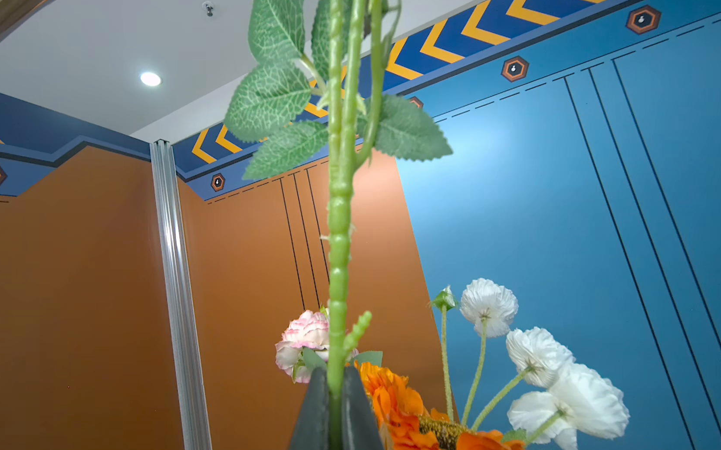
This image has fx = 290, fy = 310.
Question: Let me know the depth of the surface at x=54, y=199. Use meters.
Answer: I'd say 0.525 meters.

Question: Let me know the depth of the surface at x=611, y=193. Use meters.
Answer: I'd say 0.531 meters.

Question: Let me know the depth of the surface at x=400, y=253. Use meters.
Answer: I'd say 0.616 meters.

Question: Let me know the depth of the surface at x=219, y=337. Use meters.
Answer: I'd say 0.723 meters.

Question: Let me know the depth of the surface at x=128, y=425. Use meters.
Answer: I'd say 0.582 meters.

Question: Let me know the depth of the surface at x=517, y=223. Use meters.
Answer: I'd say 0.565 meters.

